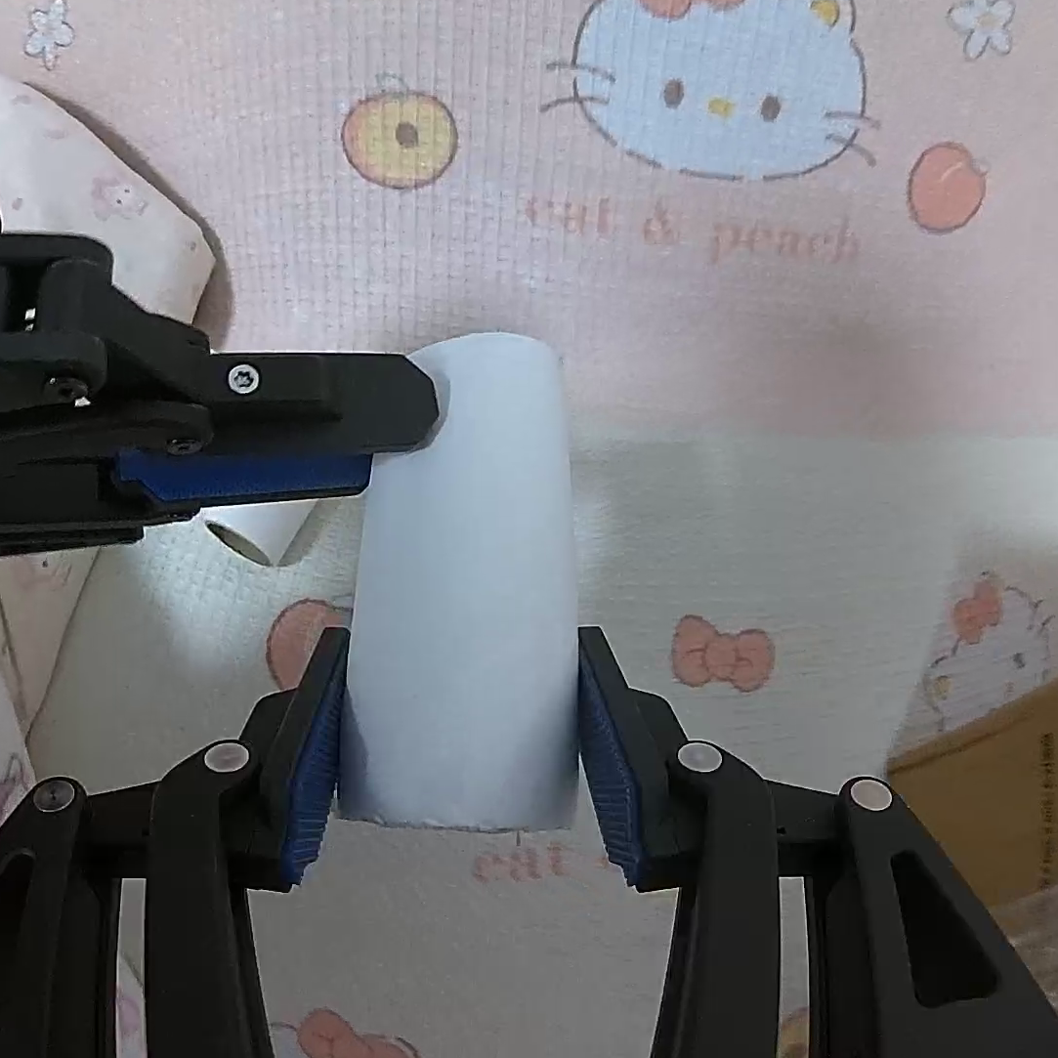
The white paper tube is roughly 2 in across.
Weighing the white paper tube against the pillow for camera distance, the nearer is the white paper tube.
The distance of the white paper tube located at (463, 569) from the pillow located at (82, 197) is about 13 in.
